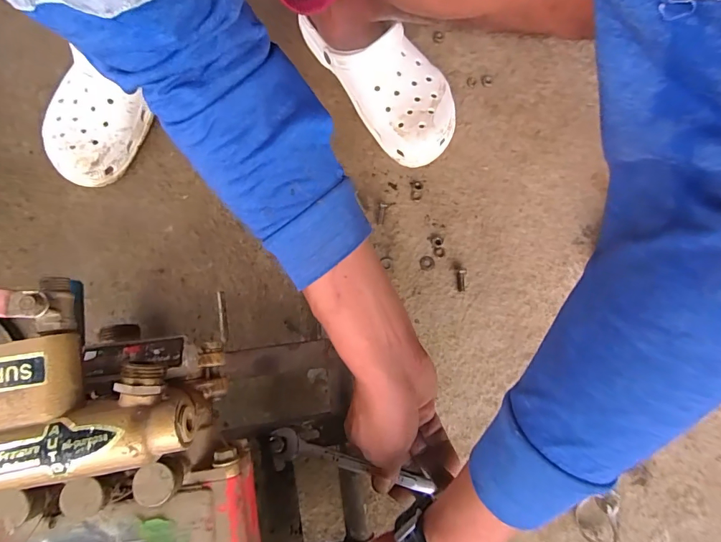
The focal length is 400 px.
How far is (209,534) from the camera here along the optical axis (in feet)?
0.788

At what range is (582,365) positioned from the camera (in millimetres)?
195

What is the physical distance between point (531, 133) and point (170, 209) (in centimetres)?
48.4

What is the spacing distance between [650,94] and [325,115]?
0.635 ft

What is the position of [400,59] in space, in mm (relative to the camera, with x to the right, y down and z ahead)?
(49, -259, 494)

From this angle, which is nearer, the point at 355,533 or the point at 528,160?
the point at 355,533

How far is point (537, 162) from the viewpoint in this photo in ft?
1.745

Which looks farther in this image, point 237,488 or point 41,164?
point 41,164

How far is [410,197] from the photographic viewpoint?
519 mm

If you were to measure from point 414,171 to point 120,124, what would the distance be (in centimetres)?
36.4

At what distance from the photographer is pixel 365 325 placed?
297 mm

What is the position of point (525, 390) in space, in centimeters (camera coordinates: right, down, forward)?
(9.3, 6.7, 22.8)

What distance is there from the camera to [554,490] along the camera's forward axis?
209 mm

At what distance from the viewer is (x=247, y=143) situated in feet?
0.886

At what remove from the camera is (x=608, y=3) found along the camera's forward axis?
0.156 m

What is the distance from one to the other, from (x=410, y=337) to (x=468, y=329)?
0.195 meters

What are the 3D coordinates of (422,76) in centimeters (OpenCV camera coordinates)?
(7.7, -24.3, 50.6)

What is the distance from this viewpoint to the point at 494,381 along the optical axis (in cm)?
48.0

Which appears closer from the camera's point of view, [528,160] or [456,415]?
[456,415]

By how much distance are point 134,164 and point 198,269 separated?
16.5 centimetres

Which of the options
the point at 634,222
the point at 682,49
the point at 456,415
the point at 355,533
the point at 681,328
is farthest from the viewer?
the point at 456,415

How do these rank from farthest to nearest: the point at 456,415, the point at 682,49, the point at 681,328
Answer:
the point at 456,415, the point at 681,328, the point at 682,49

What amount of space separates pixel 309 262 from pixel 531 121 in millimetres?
418
